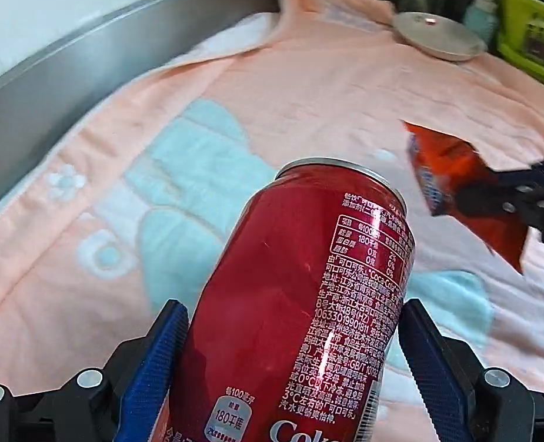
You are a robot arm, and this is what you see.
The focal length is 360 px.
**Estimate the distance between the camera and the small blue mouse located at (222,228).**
I don't see the small blue mouse anywhere in the frame.

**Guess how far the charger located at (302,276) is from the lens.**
There isn't a charger in this view.

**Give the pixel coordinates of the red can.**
(291,331)

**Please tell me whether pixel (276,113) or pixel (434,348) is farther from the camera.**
Pixel (276,113) is further away.

